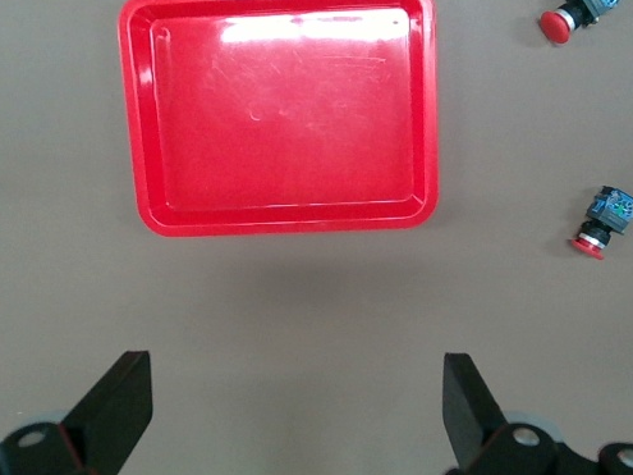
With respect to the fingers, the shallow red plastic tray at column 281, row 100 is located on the left.
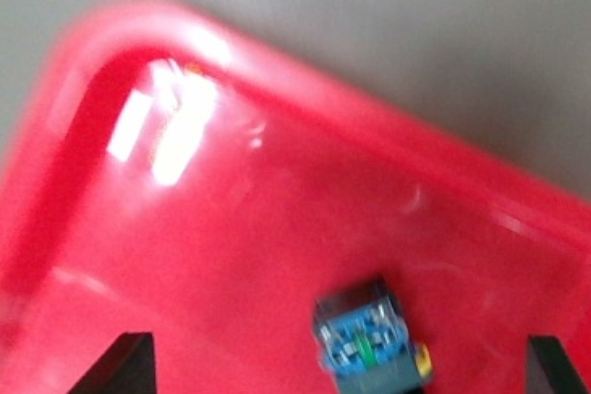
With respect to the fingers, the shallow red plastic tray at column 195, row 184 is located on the left.
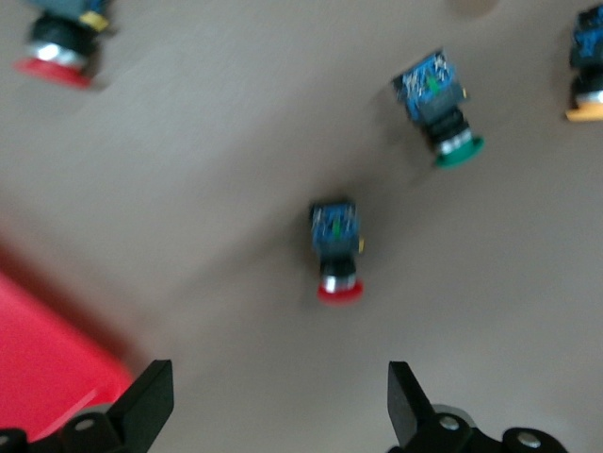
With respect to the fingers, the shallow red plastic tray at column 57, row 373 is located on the left.
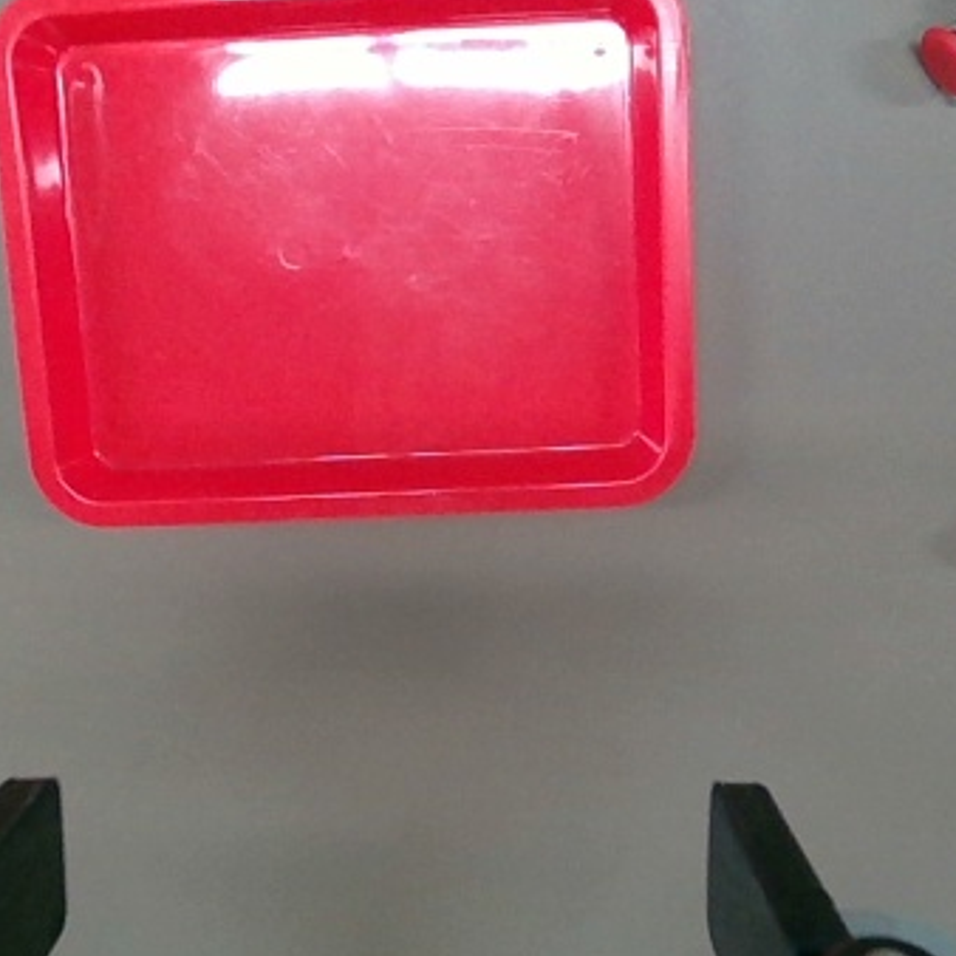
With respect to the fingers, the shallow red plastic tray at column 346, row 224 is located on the left.
